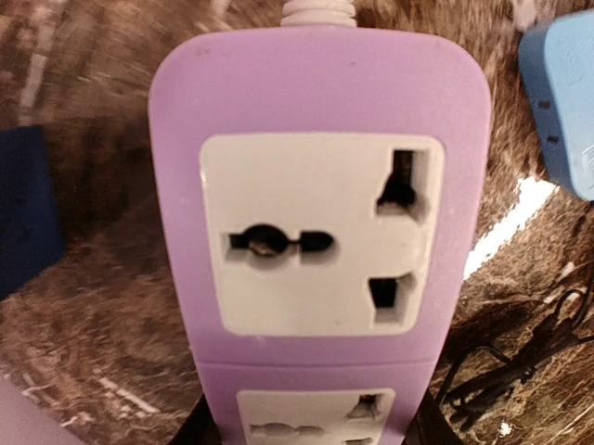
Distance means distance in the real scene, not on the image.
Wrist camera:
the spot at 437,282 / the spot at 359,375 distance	24 millimeters
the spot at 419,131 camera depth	43 millimeters
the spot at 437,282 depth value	51 millimeters
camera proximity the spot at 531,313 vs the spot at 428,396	the spot at 428,396
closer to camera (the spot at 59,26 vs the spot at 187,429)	the spot at 187,429
